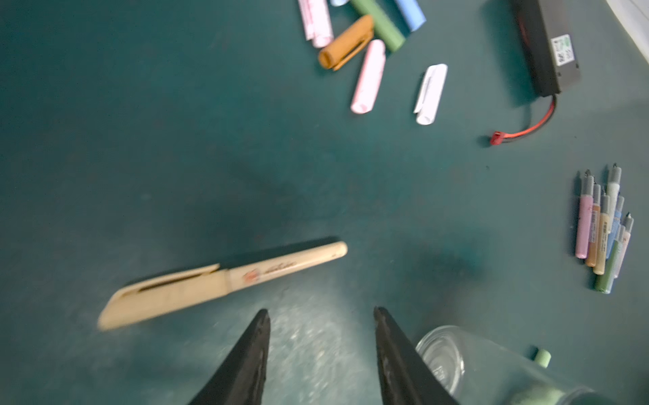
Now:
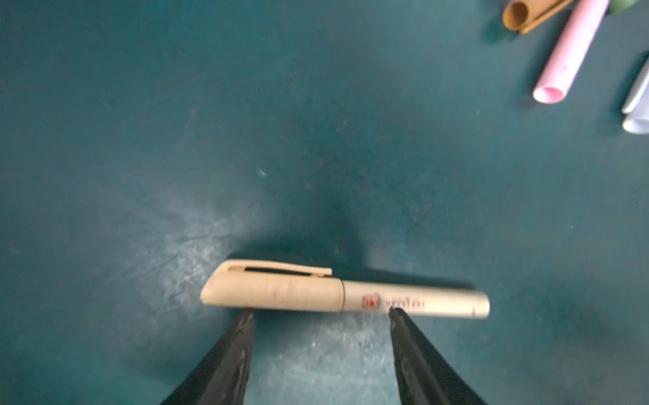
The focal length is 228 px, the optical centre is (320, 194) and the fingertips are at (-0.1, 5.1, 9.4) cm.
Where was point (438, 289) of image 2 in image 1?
[307, 249]
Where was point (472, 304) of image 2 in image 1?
[332, 251]
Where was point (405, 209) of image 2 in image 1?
[274, 203]
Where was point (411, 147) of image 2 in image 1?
[271, 157]
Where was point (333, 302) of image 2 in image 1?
[221, 288]
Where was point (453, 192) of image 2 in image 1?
[309, 184]
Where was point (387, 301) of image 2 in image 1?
[264, 271]
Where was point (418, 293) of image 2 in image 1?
[290, 257]
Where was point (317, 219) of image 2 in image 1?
[204, 225]
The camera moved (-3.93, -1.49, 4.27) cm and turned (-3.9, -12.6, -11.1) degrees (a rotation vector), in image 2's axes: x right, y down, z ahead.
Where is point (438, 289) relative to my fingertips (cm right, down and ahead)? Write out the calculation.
Same point in image 1: (307, 249)
Lens distortion: small
Corrected for the turn = (307, 249) rotated by (3.9, 12.6, 11.1) degrees = (348, 235)
Parallax in x = 348 - 438 = -90 px
Pixels from centre = 348 - 320 = 28 px
Depth = (focal length * move right - pixels from centre * move ahead) / parallax = (228 * (-3.93) - 28 * 4.27) / (-90) = (-896.04 - 119.56) / (-90) = -1015.6 / (-90) = 11.3 cm
Right of the camera: about 5.9 cm
Down from the camera: about 4.4 cm
Offset = (right, down, depth) - fingertips = (5.9, 4.4, 11.3) - (-0.1, 5.1, 9.4) = (6.0, -0.7, 1.9) cm
Would the fingertips close on that exact spot? no
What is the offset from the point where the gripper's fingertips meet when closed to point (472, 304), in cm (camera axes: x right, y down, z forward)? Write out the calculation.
Same point in image 1: (332, 251)
Lens distortion: small
Corrected for the turn = (332, 251) rotated by (3.9, 12.6, 11.1) degrees = (373, 242)
Parallax in x = 373 - 472 = -99 px
Pixels from centre = 373 - 320 = 53 px
Depth = (focal length * move right - pixels from centre * move ahead) / parallax = (228 * (-3.93) - 53 * 4.27) / (-99) = (-896.04 - 226.31) / (-99) = -1122.35 / (-99) = 11.3 cm
Right of the camera: about 7.6 cm
Down from the camera: about 5.1 cm
Offset = (right, down, depth) - fingertips = (7.6, 5.1, 11.3) - (-0.1, 5.1, 9.4) = (7.7, 0.0, 1.9) cm
Would the fingertips close on that exact spot? no
